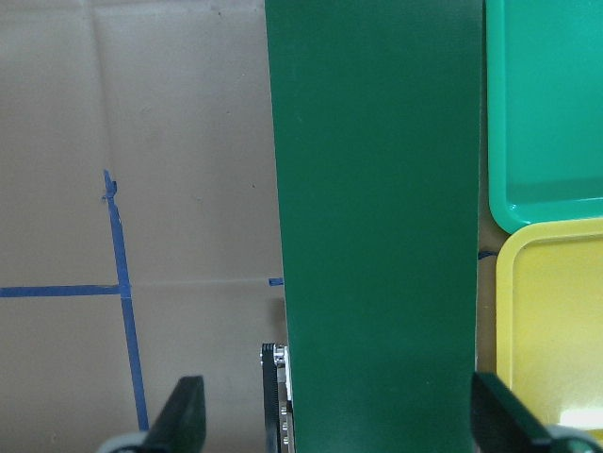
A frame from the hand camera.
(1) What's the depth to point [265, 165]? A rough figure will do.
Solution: 39 cm.
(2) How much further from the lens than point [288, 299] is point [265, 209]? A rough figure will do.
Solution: 6 cm.
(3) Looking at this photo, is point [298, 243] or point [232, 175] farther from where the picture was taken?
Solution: Point [232, 175].
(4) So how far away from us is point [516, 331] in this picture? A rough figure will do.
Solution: 41 cm.
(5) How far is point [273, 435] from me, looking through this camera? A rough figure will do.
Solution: 37 cm.
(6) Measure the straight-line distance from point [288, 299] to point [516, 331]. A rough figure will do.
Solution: 23 cm.
